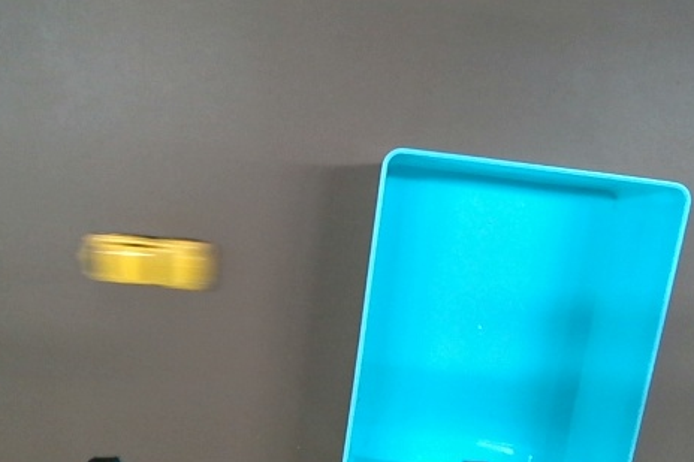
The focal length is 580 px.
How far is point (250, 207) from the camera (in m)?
0.556
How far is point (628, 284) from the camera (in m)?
0.499
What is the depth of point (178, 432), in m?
0.591
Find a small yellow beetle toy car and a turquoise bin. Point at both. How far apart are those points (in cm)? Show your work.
Small yellow beetle toy car: at (112, 257), depth ≈ 56.2 cm
Turquoise bin: at (521, 277), depth ≈ 56.0 cm
Offset in the image plane ≈ 39.7 cm
Depth offset = 56.2 - 56.0 = 0.2 cm
Total distance = √(offset in the image plane² + depth offset²) = √(39.7² + 0.2²) = 39.7 cm
